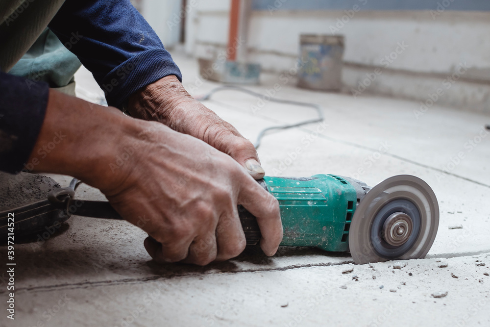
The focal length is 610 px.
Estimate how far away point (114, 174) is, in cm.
56.1
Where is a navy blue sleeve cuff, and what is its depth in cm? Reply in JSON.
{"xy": [137, 75], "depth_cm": 75.0}
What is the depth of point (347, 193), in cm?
65.5
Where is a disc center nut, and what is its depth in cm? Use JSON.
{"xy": [397, 228], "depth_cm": 66.0}
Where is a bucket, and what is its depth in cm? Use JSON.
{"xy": [320, 62], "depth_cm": 204.2}
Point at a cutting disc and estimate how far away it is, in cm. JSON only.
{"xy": [395, 221], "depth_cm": 65.8}
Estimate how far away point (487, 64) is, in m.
1.672
